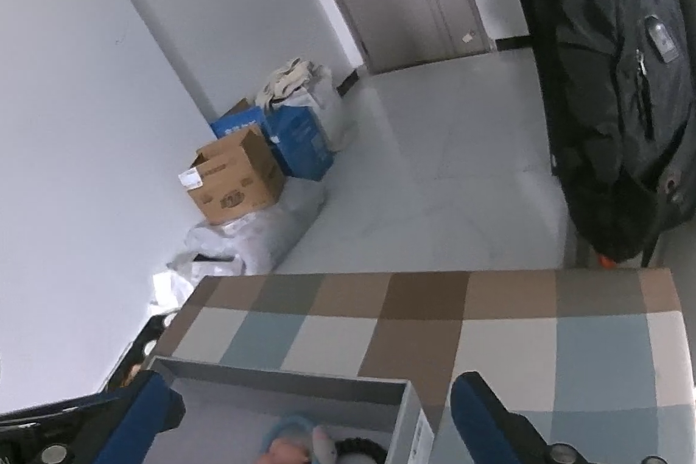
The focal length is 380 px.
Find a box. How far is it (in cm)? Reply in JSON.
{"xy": [234, 176], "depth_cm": 109.8}
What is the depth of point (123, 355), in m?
1.02
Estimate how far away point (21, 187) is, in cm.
77.8
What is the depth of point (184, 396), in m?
0.27
